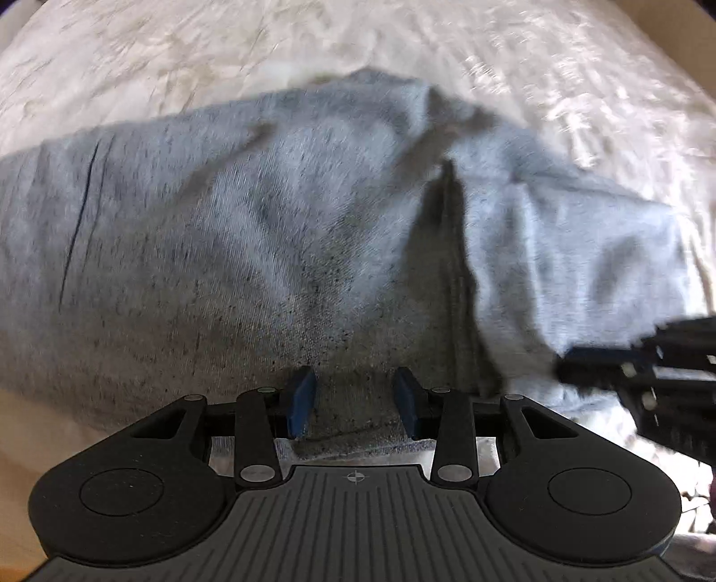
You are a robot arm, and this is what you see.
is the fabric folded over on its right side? yes, its right side is folded over.
Please report the distance between the lens and the spot at 421,423. Give it in metres. Approximately 0.093m
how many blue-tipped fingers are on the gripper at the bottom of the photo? two fingers
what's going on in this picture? a black robot gripper is held over a partly folded grey cloth on a pale, shiny textured cover, with another dark gripper coming in from the right.
